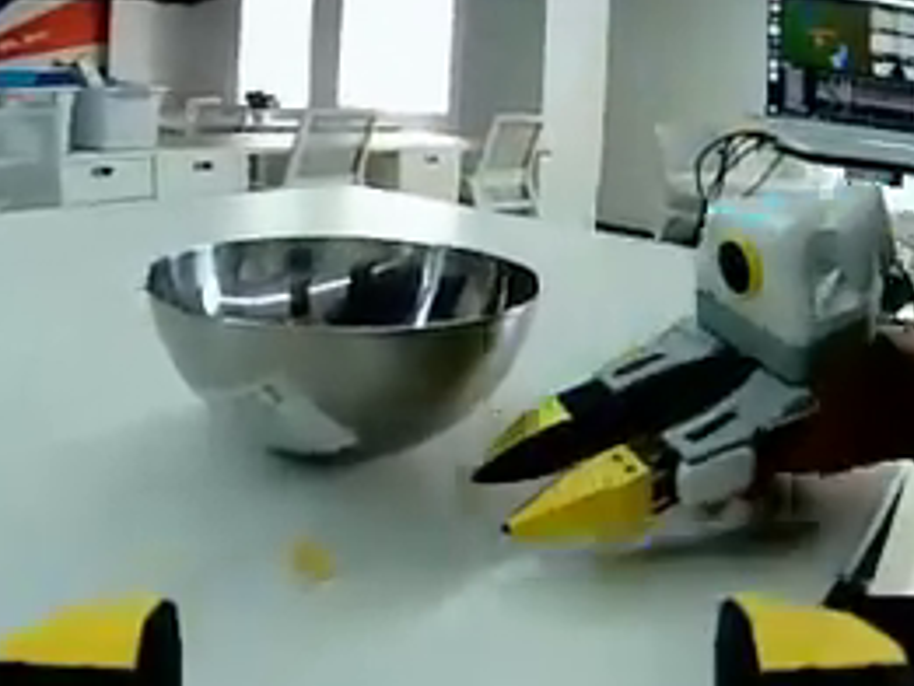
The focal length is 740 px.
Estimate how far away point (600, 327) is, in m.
0.616
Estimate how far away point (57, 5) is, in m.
5.847
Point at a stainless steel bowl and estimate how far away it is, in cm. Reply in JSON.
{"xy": [344, 341], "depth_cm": 28.1}
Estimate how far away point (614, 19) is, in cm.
515.0
